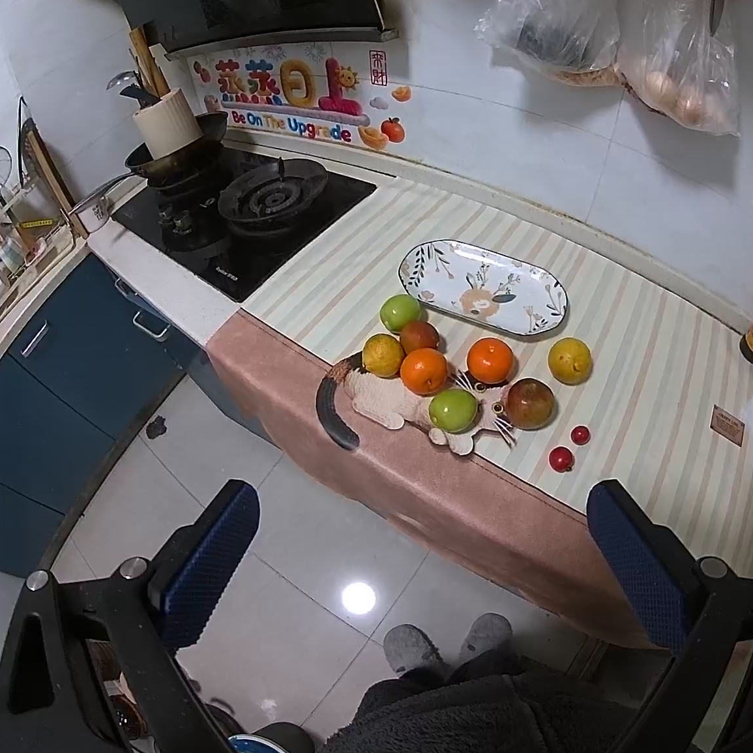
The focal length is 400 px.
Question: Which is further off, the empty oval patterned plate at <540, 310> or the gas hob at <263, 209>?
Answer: The gas hob.

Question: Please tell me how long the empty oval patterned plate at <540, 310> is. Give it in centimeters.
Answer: 28 centimetres.

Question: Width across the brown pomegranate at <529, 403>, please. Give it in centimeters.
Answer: 7 centimetres.

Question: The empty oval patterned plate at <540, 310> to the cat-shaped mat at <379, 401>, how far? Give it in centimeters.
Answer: 29 centimetres.

